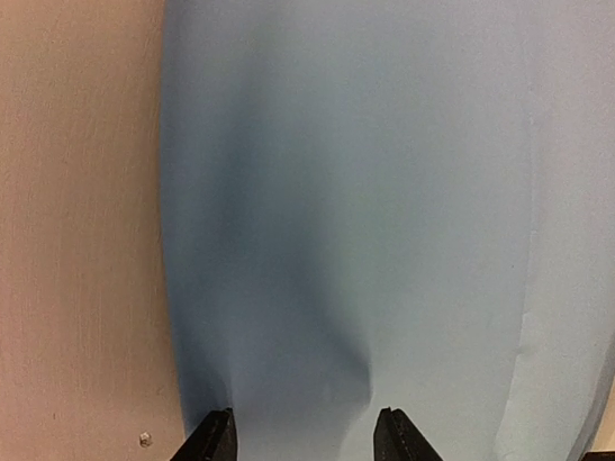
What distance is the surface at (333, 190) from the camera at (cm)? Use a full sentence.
The surface at (333, 190) lies at roughly 9.8cm from the camera.
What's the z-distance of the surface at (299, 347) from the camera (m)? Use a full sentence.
The surface at (299, 347) has a depth from the camera of 0.099m.
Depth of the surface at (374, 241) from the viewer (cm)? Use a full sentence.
From where the picture was taken, the surface at (374, 241) is about 10.4cm away.
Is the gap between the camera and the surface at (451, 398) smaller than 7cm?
No
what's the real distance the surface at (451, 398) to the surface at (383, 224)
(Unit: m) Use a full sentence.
The direct distance between the surface at (451, 398) and the surface at (383, 224) works out to 0.073m.
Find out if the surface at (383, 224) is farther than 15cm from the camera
No
